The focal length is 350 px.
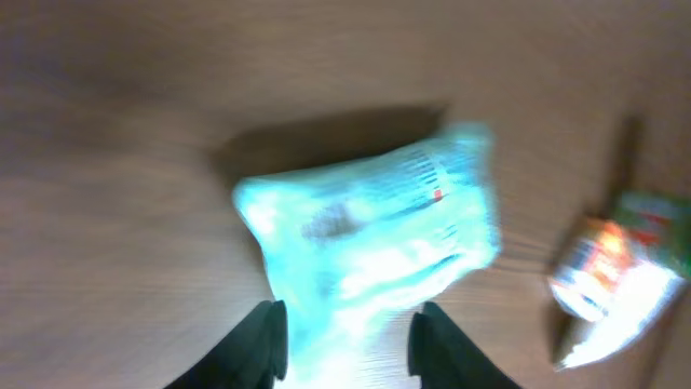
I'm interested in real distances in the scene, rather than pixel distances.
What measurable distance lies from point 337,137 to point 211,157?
54 mm

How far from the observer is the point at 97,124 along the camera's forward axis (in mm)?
111

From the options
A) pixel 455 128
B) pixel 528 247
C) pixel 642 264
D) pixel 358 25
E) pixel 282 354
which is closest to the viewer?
pixel 282 354

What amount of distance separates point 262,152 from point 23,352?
0.10m

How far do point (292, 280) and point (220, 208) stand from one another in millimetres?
39

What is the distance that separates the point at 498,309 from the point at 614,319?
13.9 cm

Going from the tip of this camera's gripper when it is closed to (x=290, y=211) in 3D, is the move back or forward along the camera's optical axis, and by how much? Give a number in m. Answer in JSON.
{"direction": "forward", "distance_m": 0.032}

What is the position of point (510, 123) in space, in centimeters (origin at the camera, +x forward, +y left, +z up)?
(21.7, -10.4, 4.3)

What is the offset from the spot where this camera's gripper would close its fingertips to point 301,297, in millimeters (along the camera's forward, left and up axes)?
(41, 16, -6)

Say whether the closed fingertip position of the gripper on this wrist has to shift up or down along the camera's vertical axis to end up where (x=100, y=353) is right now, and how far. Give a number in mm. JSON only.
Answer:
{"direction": "down", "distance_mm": 23}

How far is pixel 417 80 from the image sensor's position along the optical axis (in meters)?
0.17

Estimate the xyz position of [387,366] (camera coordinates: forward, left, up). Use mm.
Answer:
(208, -27, -103)

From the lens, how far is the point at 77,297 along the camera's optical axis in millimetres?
118

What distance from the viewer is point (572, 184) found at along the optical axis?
274mm

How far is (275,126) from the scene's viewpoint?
14.1 centimetres

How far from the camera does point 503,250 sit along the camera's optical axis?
9.61 inches

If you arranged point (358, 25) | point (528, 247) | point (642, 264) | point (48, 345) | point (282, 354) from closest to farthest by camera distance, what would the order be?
point (282, 354) → point (48, 345) → point (358, 25) → point (528, 247) → point (642, 264)

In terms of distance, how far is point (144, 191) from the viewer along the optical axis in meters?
0.12

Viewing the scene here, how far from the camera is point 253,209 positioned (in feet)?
0.41

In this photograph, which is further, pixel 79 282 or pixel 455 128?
pixel 455 128

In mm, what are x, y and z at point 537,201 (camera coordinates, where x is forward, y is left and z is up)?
(252, -141, -6)

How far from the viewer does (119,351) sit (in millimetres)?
129

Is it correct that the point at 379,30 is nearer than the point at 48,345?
No

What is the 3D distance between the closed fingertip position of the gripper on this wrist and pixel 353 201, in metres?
0.05

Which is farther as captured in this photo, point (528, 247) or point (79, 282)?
point (528, 247)

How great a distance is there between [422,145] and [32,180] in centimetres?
14.0

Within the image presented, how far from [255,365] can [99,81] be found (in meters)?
0.10
